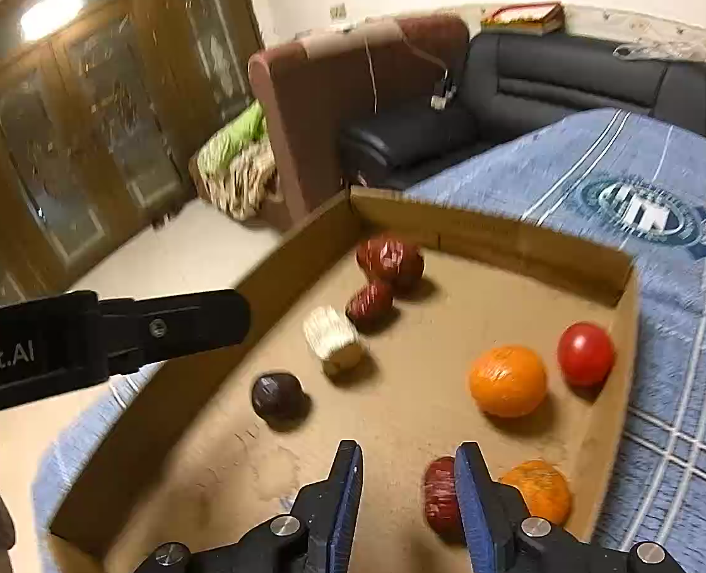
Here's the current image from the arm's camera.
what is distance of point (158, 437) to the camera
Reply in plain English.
The distance from the camera to point (158, 437) is 18.6 cm.
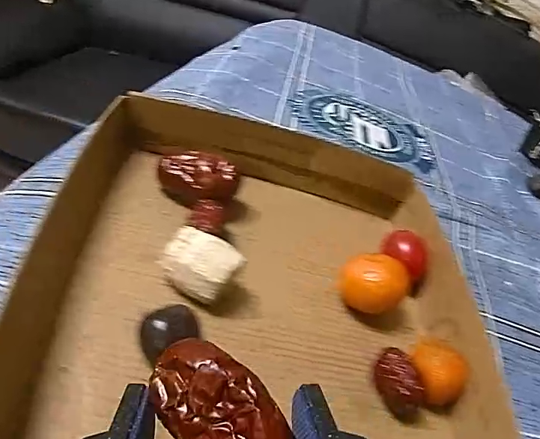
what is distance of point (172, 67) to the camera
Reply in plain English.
The distance from the camera to point (172, 67) is 135.8 cm.
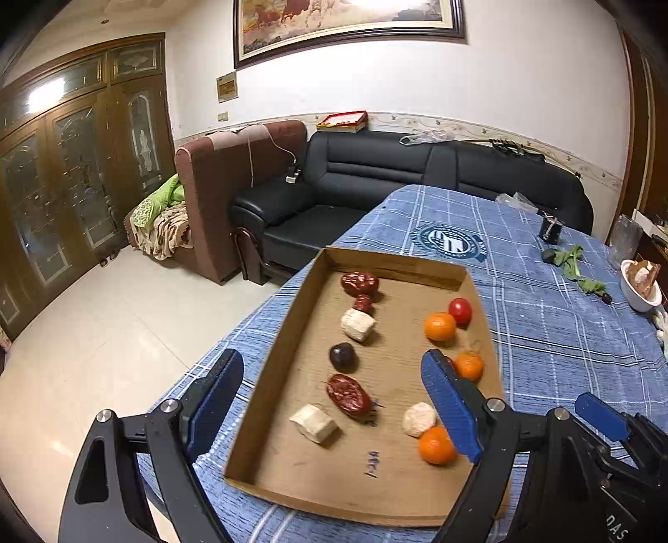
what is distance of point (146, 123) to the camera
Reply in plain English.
The distance from the camera to point (146, 123) is 201.6 cm.
